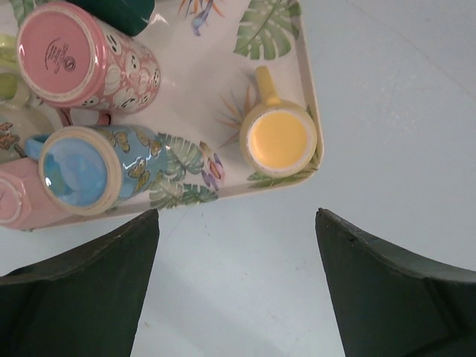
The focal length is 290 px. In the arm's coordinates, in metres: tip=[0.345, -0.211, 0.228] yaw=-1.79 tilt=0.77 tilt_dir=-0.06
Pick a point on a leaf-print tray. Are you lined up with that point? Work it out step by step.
Leaf-print tray: at (201, 82)
Spot straight below the gripper: (265, 173)
Offset right in the image ~ -0.077 m
Offset up in the image ~ 0.110 m
Image right, in the arm's axes = (cos(yaw), sin(yaw)) = (cos(-1.79), sin(-1.79)) = (-0.217, -0.976)
Image up, in the arm's axes = (-sin(yaw), cos(yaw)) = (0.976, -0.217)
Move = offset right * image right + offset up * image up = -0.077 * (-0.217, -0.976) + 0.110 * (0.976, -0.217) = (0.124, 0.051) m
Target = tip + move = (0.345, -0.211) + (0.124, 0.051) = (0.469, -0.160) m
Length of the move = sqrt(0.124**2 + 0.051**2) = 0.134 m
Lined up (within 0.02 m)? 0.134 >= 0.02, so no
